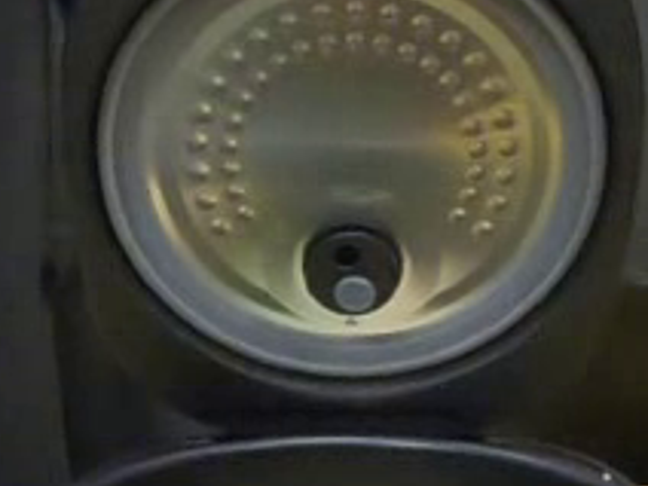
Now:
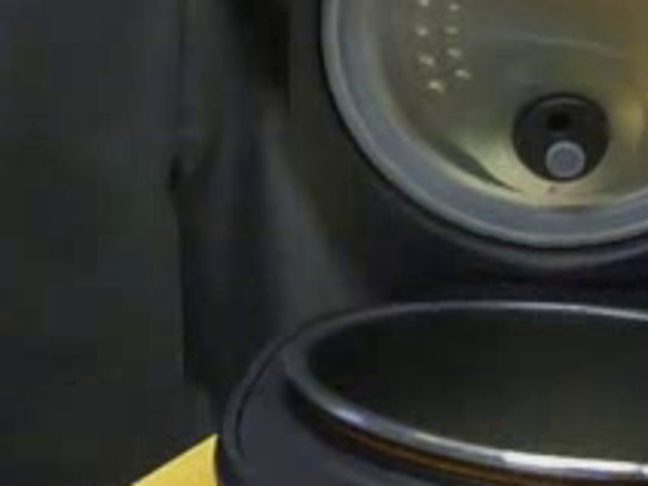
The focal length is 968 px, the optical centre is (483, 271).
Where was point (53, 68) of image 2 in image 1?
out of view
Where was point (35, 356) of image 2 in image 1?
out of view
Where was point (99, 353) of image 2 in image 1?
out of view
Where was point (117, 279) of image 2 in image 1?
out of view
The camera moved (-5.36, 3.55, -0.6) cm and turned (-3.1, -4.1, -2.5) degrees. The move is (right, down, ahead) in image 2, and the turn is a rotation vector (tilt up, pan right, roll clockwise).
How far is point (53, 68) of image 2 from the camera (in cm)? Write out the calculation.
Match in image 1: out of view, so can't triangulate
Estimated depth ≈ 79.5 cm
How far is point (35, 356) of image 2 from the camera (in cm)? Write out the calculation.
Match in image 1: out of view, so can't triangulate
Estimated depth ≈ 81.8 cm
